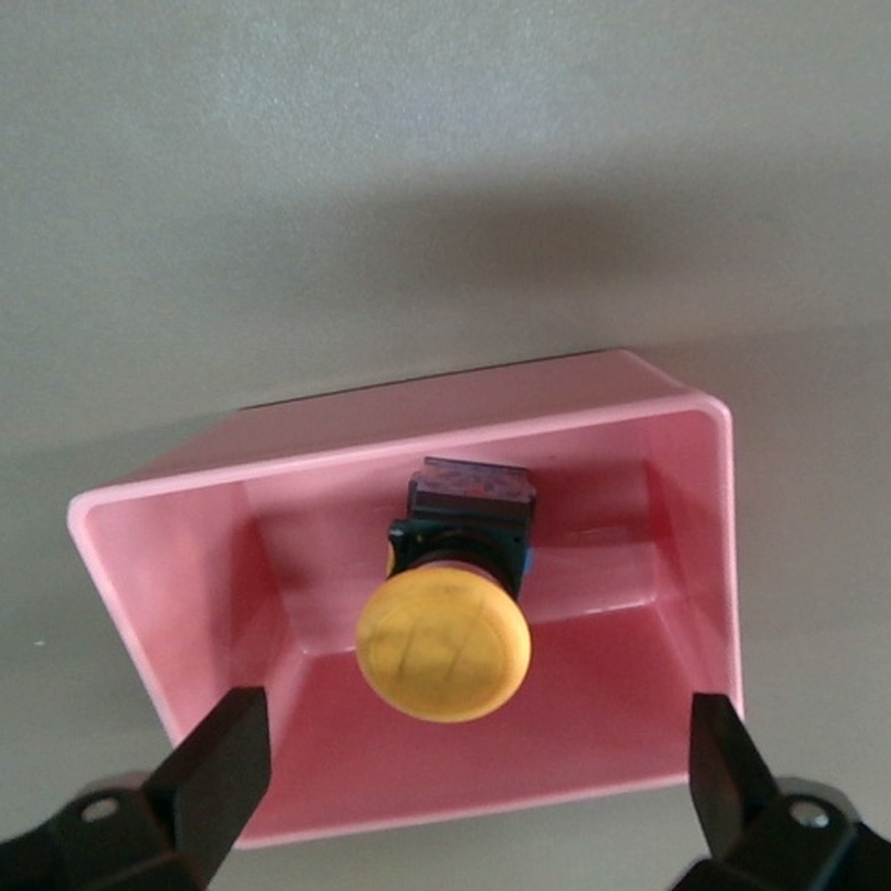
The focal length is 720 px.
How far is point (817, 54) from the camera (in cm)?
19.0
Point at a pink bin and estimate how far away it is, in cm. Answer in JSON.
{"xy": [234, 555], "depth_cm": 21.4}
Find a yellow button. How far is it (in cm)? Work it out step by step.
Pixel: (440, 630)
Edges: (357, 644), (529, 644)
Span in the image = 529 - 357 = 172 px
True span: about 3.8 cm
Depth = focal length * true span / span in the image = 720 * 3.8 / 172 = 15.9 cm
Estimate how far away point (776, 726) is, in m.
0.28
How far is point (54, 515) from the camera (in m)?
0.23
